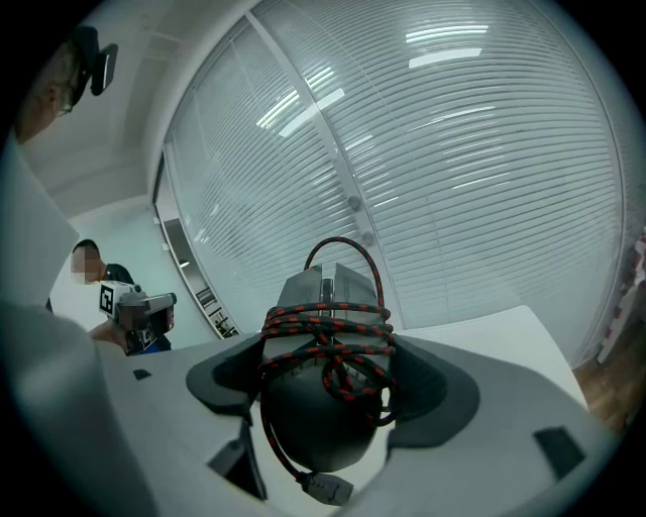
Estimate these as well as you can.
<question>Depth to the point at (x=317, y=131), please.</question>
<answer>About 14.8 inches</answer>
<question>Depth of the point at (x=335, y=162) from the viewer?</question>
<answer>About 15.4 inches</answer>
<question>how far between the point at (x=335, y=162) and the point at (x=300, y=325)</question>
<answer>About 17.2 inches</answer>
<question>In terms of depth, which comes first from the camera: the point at (x=234, y=201) or the point at (x=232, y=287)?</question>
<answer>The point at (x=234, y=201)</answer>
<question>which is nearer, the point at (x=448, y=187) or the point at (x=300, y=325)</question>
<answer>The point at (x=300, y=325)</answer>
